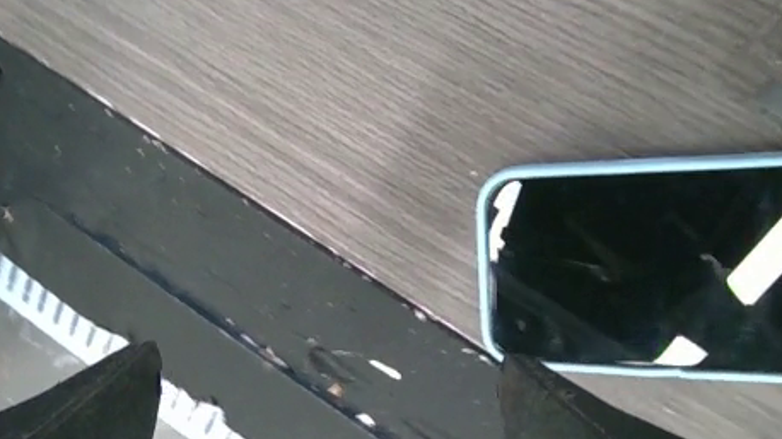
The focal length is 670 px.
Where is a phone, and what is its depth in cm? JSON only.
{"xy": [719, 267], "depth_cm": 21.8}
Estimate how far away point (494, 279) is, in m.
0.247
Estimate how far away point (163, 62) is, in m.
0.284
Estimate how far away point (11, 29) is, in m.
0.308
